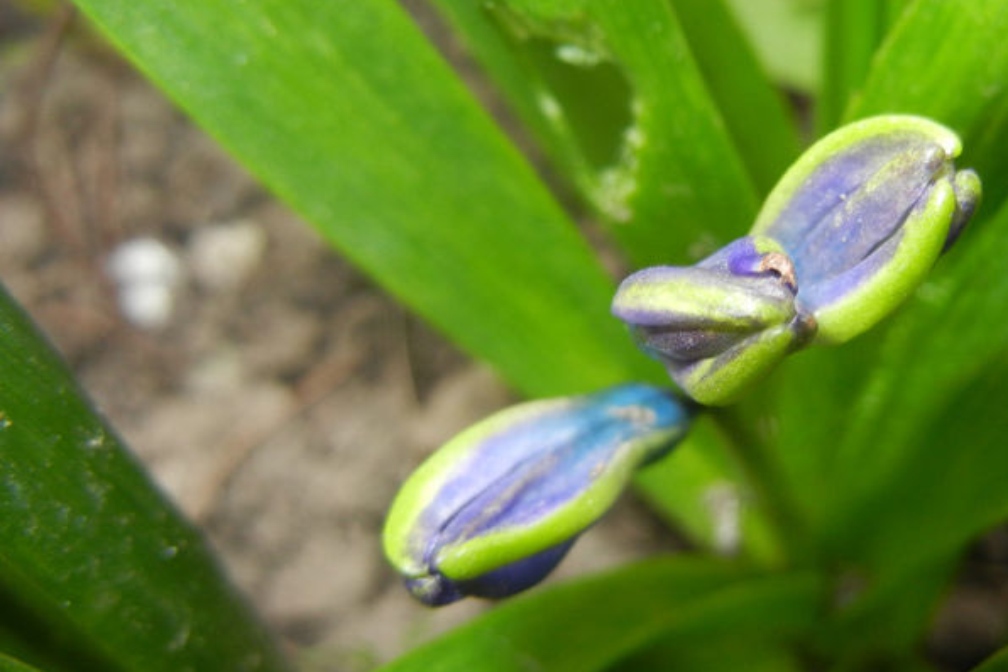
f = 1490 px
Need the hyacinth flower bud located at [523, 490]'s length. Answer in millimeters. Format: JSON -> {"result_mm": 19}
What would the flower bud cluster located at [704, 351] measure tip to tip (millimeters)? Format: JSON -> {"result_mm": 38}
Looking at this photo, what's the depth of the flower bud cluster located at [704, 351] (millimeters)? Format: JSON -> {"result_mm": 79}
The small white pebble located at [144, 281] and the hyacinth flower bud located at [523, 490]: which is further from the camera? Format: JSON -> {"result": "small white pebble"}
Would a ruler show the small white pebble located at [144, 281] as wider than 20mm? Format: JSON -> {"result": false}
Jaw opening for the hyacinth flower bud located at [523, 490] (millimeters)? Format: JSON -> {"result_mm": 9}
